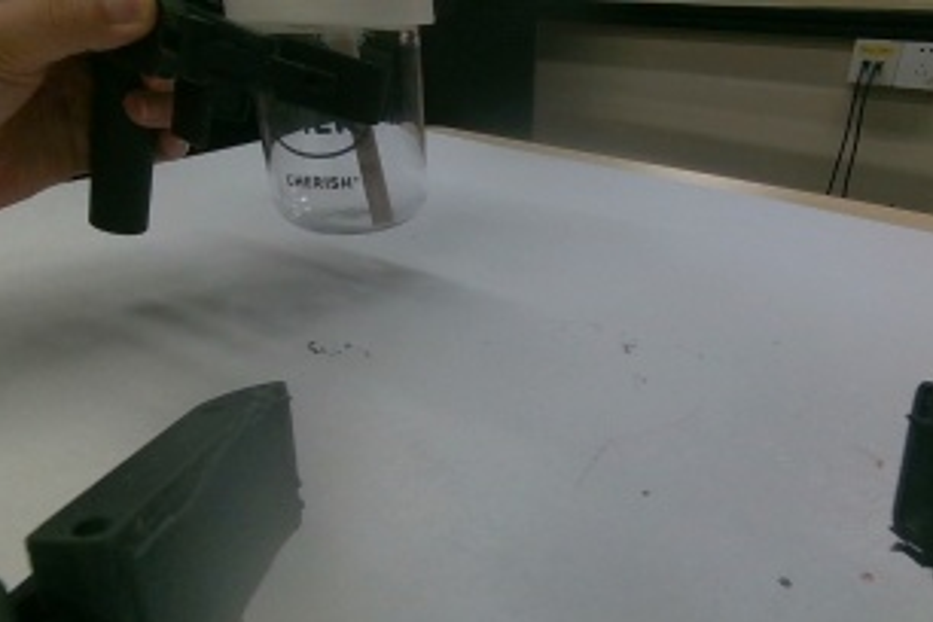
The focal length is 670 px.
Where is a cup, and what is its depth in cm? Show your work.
Position in the image: (346, 166)
Opposite edges: (262, 136), (423, 126)
Size in the image = √((423 − 262)² + (136 − 126)²) = 161 px
Actual size ≈ 6.8 cm
Depth = focal length × actual size / size in the image = 670 × 6.8 / 161 = 28.3 cm
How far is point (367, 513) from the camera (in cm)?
19.4
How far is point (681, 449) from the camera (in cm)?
21.7
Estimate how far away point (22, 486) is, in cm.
20.7
